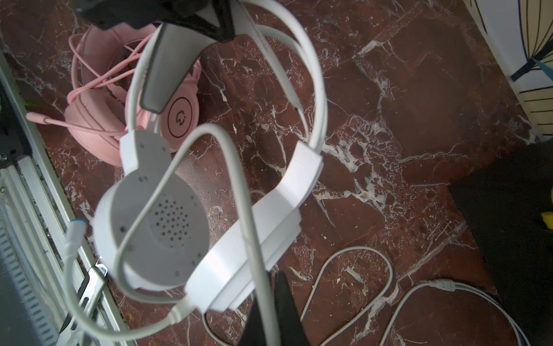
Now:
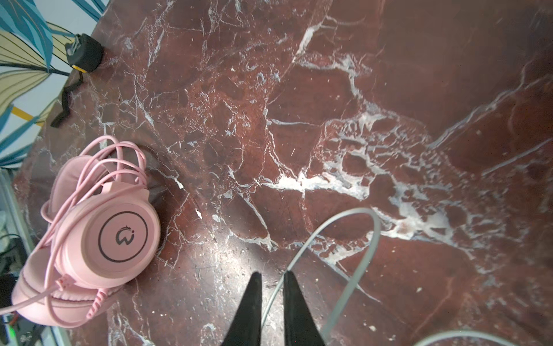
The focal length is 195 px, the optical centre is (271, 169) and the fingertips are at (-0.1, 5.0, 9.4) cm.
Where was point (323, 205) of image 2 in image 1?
[328, 165]
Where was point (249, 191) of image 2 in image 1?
[283, 132]
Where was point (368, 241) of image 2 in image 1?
[343, 195]
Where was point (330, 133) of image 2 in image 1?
[352, 123]
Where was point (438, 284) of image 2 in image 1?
[366, 227]
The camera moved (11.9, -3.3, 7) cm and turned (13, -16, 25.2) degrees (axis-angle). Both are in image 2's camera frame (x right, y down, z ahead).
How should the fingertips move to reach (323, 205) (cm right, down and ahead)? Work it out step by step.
Match in image 1: (328, 165)
Lens distortion: small
Without the rotation = (328, 165) rotated by (-13, 16, -25.2) degrees = (395, 170)
Parallax in x = 395 - 323 = 72 px
Pixels from centre = 395 - 271 = 124 px
Depth = (focal length * move right - pixels from centre * move ahead) / parallax = (195 * 11.9 - 124 * 7) / 72 = (2320.5 - 868) / 72 = 1452.5 / 72 = 20.2 cm
Right of the camera ~ 5.4 cm
Down from the camera ~ 3.5 cm
From the fingertips = (right, down, depth) - fingertips = (5.4, 3.5, 20.2) - (-0.1, 5.0, 9.4) = (5.5, -1.5, 10.8) cm
Between the fingers? no
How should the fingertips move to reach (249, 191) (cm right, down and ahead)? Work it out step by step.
Match in image 1: (283, 132)
Lens distortion: small
Without the rotation = (283, 132) rotated by (-13, 16, -25.2) degrees = (330, 161)
Parallax in x = 330 - 249 = 81 px
Pixels from centre = 330 - 271 = 59 px
Depth = (focal length * move right - pixels from centre * move ahead) / parallax = (195 * 11.9 - 59 * 7) / 81 = (2320.5 - 413) / 81 = 1907.5 / 81 = 23.5 cm
Right of the camera ~ -2.6 cm
Down from the camera ~ 2.5 cm
From the fingertips = (right, down, depth) - fingertips = (-2.6, 2.5, 23.5) - (-0.1, 5.0, 9.4) = (-2.5, -2.5, 14.1) cm
Between the fingers? no
